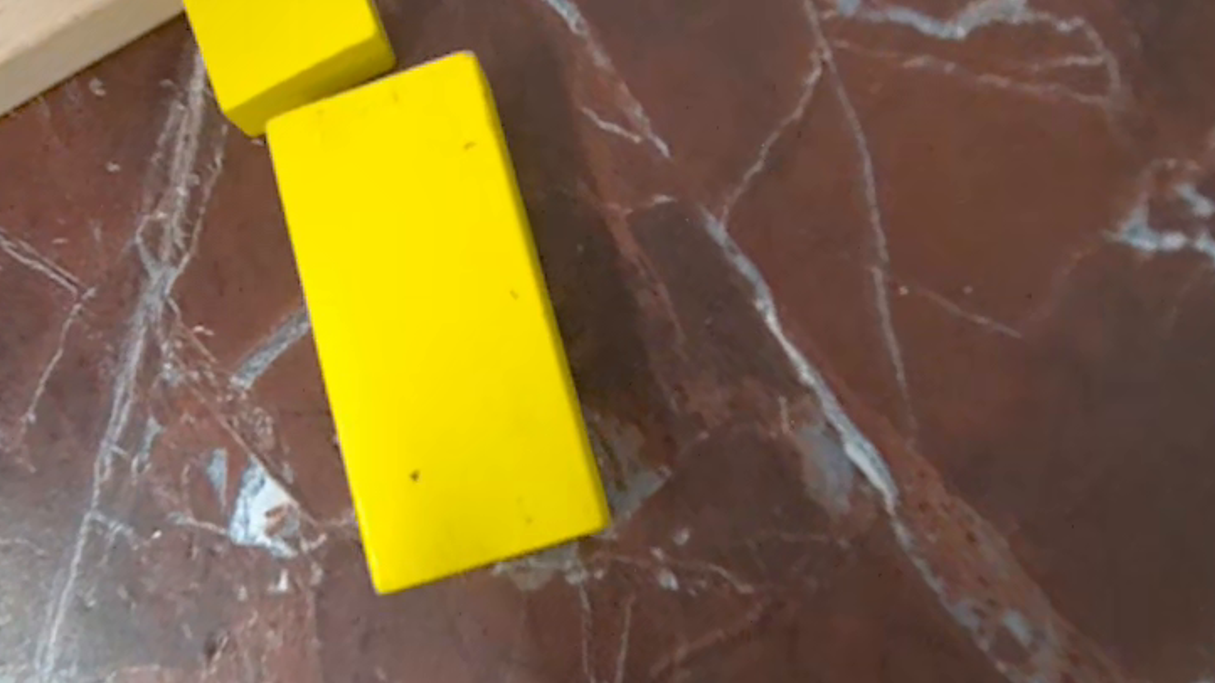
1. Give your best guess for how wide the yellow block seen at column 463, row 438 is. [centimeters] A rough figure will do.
3 centimeters
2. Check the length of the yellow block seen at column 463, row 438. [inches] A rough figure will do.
2 inches
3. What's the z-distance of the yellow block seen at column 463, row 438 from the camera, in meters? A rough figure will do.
0.14 meters
